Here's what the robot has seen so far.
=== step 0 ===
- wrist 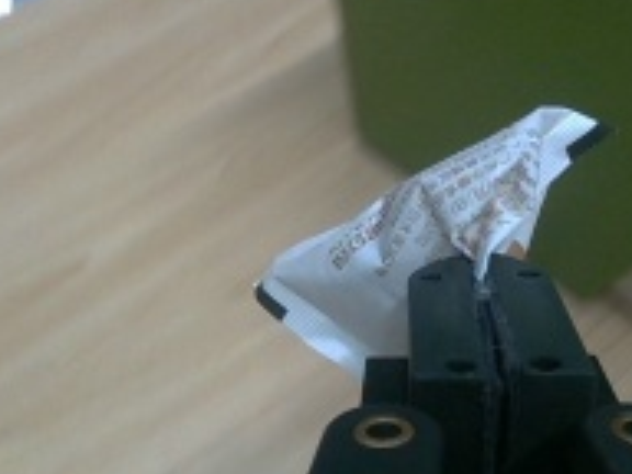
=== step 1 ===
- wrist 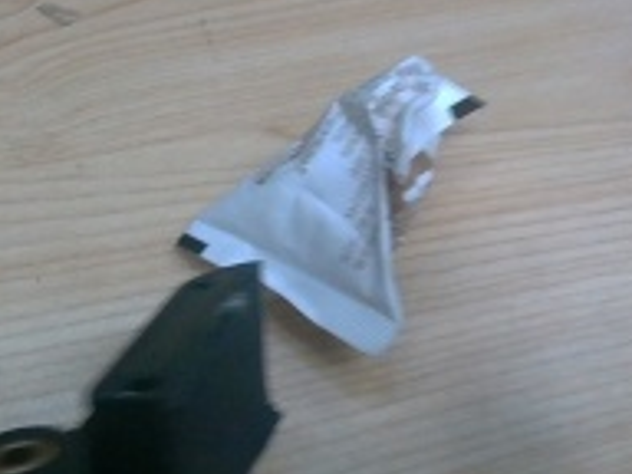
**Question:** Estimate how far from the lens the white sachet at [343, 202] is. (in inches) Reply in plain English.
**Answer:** In this image, the depth of the white sachet at [343, 202] is roughly 4.8 inches.

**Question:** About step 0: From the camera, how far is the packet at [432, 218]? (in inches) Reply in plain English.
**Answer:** The depth of the packet at [432, 218] is 4.7 inches.

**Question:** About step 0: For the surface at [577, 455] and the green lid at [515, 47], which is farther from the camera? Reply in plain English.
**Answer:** Of the surface at [577, 455] and the green lid at [515, 47], the camera is farther from the green lid at [515, 47].

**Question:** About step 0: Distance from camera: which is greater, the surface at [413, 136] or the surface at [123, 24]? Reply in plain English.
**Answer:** Of the surface at [413, 136] and the surface at [123, 24], the one with the larger depth is the surface at [123, 24].

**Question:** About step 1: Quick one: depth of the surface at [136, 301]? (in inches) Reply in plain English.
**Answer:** The distance between the lens and the surface at [136, 301] is 5.3 inches.

